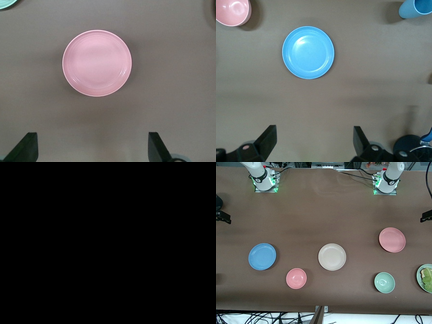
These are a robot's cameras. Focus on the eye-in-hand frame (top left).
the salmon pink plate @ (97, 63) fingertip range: 40 cm
